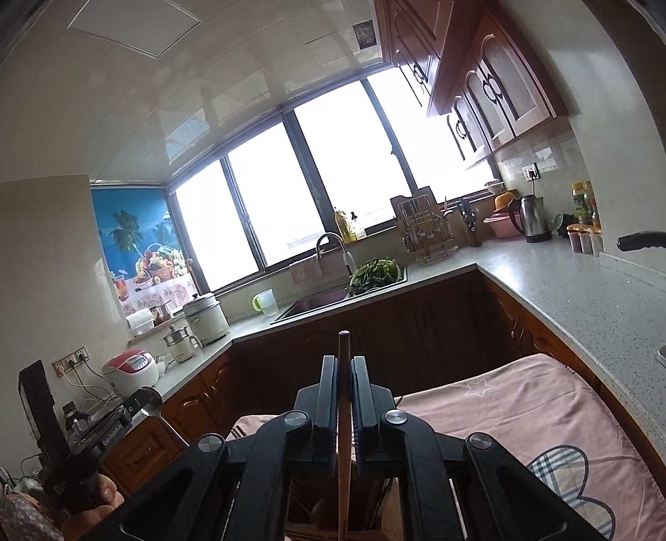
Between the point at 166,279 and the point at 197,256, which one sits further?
the point at 197,256

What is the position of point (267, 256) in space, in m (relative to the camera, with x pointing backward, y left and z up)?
(-2.283, 0.547, 0.119)

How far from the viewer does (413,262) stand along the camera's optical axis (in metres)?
1.70

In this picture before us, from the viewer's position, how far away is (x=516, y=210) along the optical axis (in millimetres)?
1140

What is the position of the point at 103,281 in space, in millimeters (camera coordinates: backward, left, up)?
(-1360, 1507, -38)

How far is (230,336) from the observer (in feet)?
5.38

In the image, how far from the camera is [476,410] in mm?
398

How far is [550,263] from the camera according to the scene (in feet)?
2.44

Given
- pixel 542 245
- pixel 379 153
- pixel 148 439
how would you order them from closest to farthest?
pixel 148 439 → pixel 542 245 → pixel 379 153

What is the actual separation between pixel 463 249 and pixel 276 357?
124.7cm

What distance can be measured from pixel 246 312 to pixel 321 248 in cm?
81.3

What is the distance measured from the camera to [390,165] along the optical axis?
1945 millimetres

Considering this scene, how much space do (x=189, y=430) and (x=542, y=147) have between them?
214.4 cm

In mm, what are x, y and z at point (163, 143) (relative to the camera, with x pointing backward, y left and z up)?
(-1768, 1374, 1057)

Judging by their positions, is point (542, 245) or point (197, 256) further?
point (197, 256)

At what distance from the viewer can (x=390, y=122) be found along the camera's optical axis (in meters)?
1.90

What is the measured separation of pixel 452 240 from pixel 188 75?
6.271ft

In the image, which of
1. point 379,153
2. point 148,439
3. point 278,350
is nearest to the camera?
point 148,439

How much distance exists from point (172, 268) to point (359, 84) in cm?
222.9

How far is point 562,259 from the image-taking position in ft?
2.38

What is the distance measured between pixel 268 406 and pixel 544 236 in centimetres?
180.4

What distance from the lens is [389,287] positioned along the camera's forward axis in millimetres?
1309

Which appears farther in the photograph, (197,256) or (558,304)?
(197,256)
